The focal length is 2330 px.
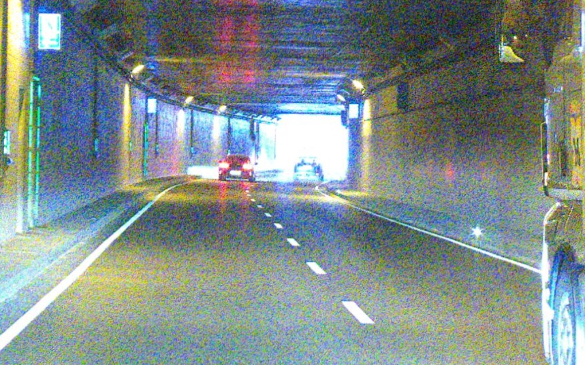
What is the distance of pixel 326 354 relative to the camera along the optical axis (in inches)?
709

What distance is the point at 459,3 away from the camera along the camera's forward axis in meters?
48.0

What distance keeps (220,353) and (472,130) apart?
135 feet

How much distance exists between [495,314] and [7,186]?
877 centimetres

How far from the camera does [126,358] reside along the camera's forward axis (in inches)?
684

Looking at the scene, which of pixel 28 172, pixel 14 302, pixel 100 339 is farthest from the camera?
pixel 28 172

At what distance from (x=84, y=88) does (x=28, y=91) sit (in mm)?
12980

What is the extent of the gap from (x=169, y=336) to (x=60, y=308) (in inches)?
119

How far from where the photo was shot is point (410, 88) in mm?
79588

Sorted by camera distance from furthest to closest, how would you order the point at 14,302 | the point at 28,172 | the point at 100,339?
1. the point at 28,172
2. the point at 14,302
3. the point at 100,339

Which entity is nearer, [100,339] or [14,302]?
[100,339]

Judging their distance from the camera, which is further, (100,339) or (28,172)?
(28,172)

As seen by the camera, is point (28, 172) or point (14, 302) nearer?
point (14, 302)

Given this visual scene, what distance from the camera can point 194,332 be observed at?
20083 millimetres

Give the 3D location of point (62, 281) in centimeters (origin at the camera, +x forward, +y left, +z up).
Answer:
(2670, 264, -113)

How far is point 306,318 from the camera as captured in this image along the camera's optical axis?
21745 millimetres

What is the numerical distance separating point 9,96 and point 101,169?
21.6 m

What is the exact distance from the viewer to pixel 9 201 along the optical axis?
29570 mm

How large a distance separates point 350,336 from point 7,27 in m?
10.5

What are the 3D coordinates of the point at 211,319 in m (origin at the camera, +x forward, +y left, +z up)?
(21.10, 0.74, -1.24)

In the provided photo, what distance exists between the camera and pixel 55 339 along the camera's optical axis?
18939mm

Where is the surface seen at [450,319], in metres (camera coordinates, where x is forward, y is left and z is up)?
(21.72, -1.47, -1.27)

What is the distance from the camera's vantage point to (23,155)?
103ft
